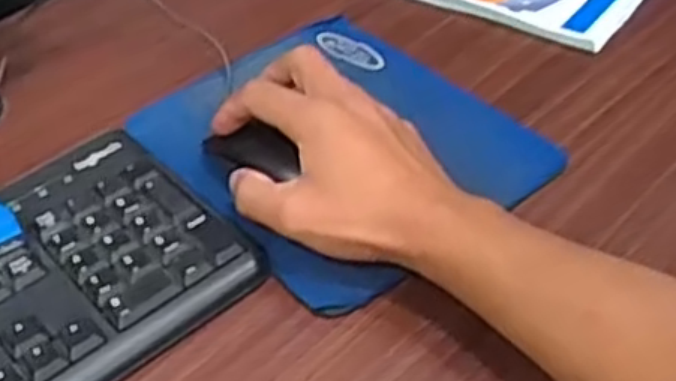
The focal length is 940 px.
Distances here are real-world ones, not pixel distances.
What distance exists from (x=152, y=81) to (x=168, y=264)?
0.586ft

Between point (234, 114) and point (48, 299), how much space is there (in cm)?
13.4

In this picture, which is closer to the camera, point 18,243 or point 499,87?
point 18,243

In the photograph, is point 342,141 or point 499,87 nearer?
point 342,141

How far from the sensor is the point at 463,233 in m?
0.425

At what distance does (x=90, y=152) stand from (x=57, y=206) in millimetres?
51

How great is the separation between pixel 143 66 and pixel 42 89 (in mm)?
69

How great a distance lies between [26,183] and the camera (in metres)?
0.517

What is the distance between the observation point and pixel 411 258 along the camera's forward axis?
43.5 centimetres

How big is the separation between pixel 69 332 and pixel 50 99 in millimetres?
219

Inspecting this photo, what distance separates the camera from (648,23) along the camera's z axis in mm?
607

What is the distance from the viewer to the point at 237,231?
0.483 meters

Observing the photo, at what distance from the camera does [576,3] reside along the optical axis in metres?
0.627

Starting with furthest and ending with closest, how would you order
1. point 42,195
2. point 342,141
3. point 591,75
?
1. point 591,75
2. point 42,195
3. point 342,141

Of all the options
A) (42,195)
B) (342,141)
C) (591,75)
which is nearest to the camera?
(342,141)

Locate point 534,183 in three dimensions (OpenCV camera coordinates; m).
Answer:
(0.108, -0.004, 0.526)

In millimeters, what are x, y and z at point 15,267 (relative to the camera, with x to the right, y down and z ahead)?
(-163, 39, 467)

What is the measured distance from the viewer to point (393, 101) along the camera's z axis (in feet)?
1.961

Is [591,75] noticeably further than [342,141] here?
Yes

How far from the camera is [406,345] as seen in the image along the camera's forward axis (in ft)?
1.451

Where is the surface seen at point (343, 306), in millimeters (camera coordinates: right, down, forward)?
(3, 56, 459)

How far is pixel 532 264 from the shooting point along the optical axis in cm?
40.3

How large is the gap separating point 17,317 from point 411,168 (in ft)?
0.663
